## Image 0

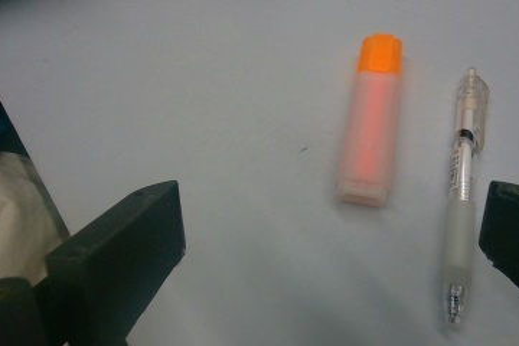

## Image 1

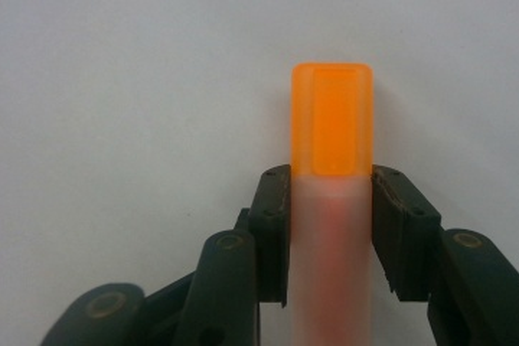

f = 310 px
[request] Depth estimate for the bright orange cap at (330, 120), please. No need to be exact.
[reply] That's 8 cm.
